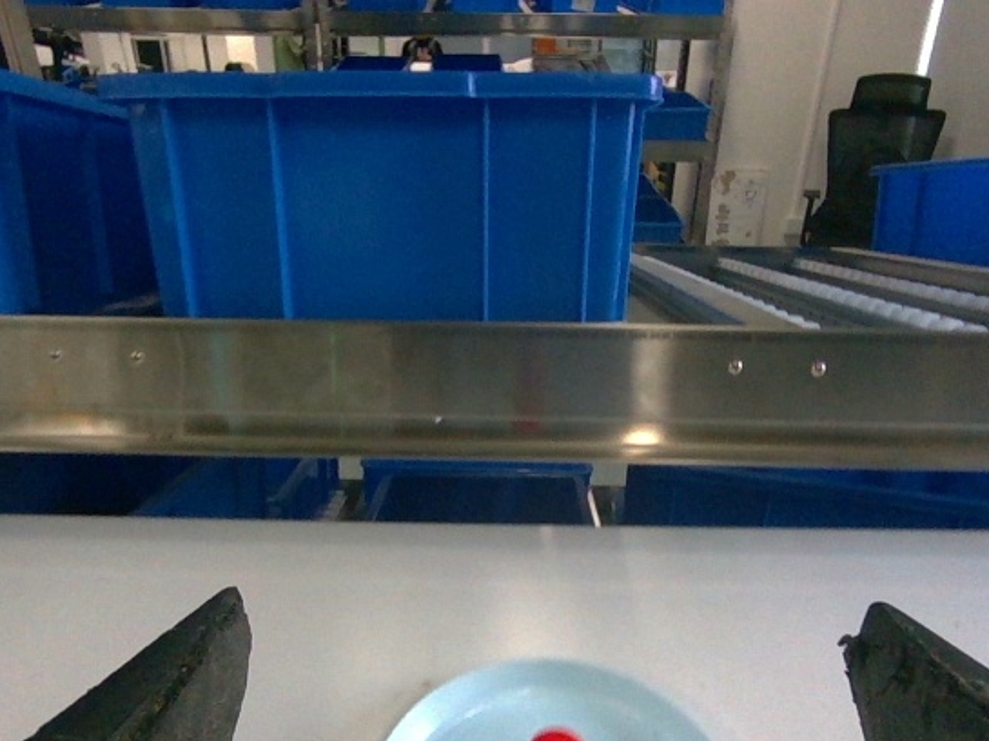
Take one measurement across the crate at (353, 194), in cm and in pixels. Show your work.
True size ≈ 30.7 cm
Edges: (147, 191), (634, 199)
Apparent size = √((634 − 147)² + (199 − 191)²) = 487 px
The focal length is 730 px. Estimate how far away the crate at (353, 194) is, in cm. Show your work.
Depth = focal length × true size / apparent size = 730 × 30.7 / 487 = 46.0 cm
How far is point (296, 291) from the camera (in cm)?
47.9
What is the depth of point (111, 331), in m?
0.491
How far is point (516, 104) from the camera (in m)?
0.428
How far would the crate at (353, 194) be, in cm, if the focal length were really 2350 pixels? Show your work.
Depth = focal length × true size / apparent size = 2350 × 30.7 / 487 = 148.1 cm
